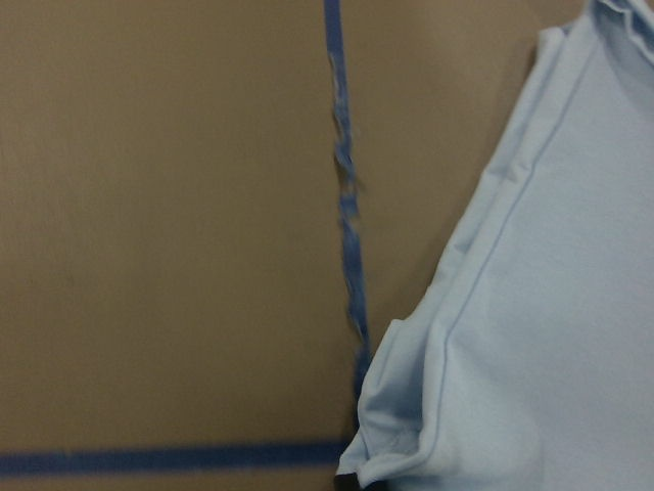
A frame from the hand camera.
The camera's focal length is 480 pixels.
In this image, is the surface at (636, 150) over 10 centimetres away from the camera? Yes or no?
Yes
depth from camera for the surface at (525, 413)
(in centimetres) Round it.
20
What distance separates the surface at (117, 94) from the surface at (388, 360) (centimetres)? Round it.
22
